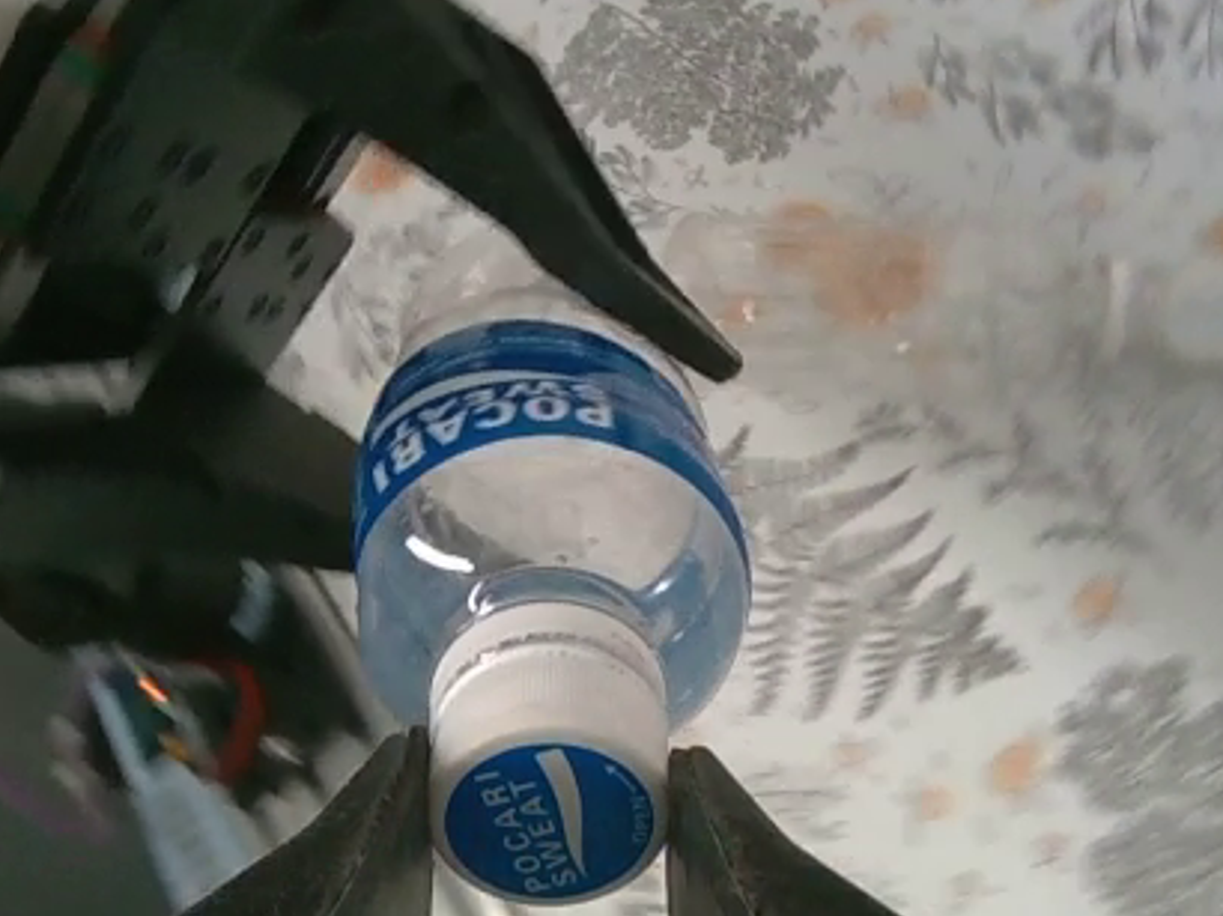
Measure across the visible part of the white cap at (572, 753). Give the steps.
Actual size ≈ 2.7 cm
Edge pixels: (434, 753), (666, 753)
Size in the image = 666 - 434 = 232 px
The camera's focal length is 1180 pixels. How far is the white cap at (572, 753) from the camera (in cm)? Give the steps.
Depth = focal length × actual size / size in the image = 1180 × 2.7 / 232 = 13.7 cm
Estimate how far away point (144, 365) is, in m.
0.215
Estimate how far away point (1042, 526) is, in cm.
38.4
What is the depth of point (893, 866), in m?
0.373
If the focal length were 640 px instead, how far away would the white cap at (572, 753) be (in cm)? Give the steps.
Depth = focal length × actual size / size in the image = 640 × 2.7 / 232 = 7.4 cm
